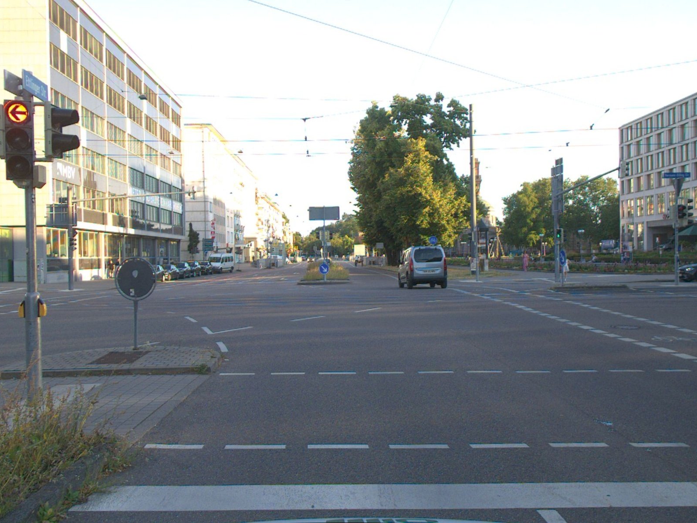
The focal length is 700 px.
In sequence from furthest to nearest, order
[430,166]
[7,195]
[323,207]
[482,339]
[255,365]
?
[430,166], [7,195], [323,207], [482,339], [255,365]

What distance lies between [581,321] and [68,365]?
11.5 m

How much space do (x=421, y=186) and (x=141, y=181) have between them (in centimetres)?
3581

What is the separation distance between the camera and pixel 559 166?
1713 inches

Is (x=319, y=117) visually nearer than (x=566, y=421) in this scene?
No

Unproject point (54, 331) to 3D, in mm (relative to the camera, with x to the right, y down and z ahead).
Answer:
(-6781, 1524, 16194)

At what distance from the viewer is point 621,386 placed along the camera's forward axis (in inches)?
346

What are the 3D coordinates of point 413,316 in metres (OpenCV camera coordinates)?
(1.67, 1.35, 18.24)

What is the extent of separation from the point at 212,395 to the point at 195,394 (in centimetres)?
24

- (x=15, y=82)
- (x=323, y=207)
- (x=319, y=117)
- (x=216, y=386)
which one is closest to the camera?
(x=15, y=82)

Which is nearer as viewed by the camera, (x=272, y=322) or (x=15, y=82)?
(x=15, y=82)

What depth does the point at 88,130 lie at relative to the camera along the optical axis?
202 feet

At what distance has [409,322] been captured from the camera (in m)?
16.7

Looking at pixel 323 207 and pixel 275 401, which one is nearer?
pixel 275 401

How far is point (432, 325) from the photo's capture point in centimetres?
1618

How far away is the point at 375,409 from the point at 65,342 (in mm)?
8853

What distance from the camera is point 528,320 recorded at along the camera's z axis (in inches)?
663

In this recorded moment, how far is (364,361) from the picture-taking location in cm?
1084

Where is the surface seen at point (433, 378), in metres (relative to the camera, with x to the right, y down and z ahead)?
(1.12, 1.48, 9.35)

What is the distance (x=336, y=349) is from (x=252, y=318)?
19.8 ft

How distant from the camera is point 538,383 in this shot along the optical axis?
900 cm

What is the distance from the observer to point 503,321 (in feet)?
54.9

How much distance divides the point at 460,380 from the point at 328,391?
185 centimetres
